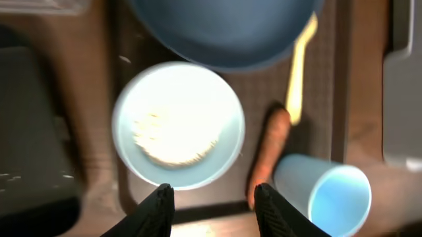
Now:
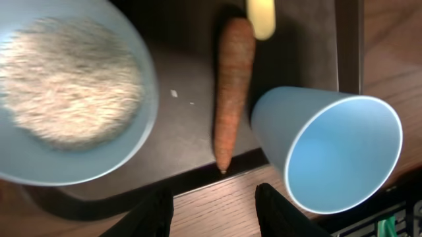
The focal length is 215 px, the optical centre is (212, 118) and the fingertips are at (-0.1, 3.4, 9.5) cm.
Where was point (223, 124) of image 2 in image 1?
[261, 171]
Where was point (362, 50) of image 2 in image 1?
[347, 140]
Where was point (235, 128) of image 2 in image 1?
[267, 175]
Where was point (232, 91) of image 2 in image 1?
[272, 151]
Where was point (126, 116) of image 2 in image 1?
[204, 153]
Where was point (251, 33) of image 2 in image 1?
[289, 119]
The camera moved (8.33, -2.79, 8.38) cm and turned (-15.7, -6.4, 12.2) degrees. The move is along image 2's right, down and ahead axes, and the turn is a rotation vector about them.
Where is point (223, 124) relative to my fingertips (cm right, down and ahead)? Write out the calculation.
Match in image 1: (261, 171)
Lens distortion: small
Without the rotation = (261, 171) rotated by (15.7, 6.4, -12.2) degrees = (290, 98)
Disparity in x = 290 − 223 = 67 px
Pixels from centre = 290 − 212 = 78 px
Depth = (focal length × move right − pixels from centre × move ahead) ÷ disparity = (215 × 8.33 − 78 × 8.38) ÷ 67 = (1790.95 − 653.64) ÷ 67 = 1137.31 ÷ 67 = 17.0 cm
Right of the camera = (x − centre x) × depth ÷ focal length = (223 − 212) × 17.0 ÷ 215 = 0.9 cm
Down from the camera = (y − centre y) × depth ÷ focal length = (124 − 118) × 17.0 ÷ 215 = 0.5 cm
Offset = (right, down, depth) − fingertips = (0.9, 0.5, 17.0) − (-0.1, 3.4, 9.5) = (1.0, -2.9, 7.5) cm
Would the fingertips close on that exact spot? no
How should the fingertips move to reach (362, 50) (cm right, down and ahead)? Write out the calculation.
Match in image 1: (347, 140)
Lens distortion: small
Without the rotation = (347, 140) rotated by (15.7, 6.4, -12.2) degrees = (383, 45)
Disparity in x = 383 − 362 = 21 px
Pixels from centre = 383 − 212 = 171 px
Depth = (focal length × move right − pixels from centre × move ahead) ÷ disparity = (215 × 8.33 − 171 × 8.38) ÷ 21 = (1790.95 − 1432.98) ÷ 21 = 357.97 ÷ 21 = 17.0 cm
Right of the camera ≈ 12.0 cm
Down from the camera ≈ -5.5 cm
Offset = (right, down, depth) − fingertips = (12.0, -5.5, 17.0) − (-0.1, 3.4, 9.5) = (12.1, -8.9, 7.5) cm
Would the fingertips close on that exact spot? no
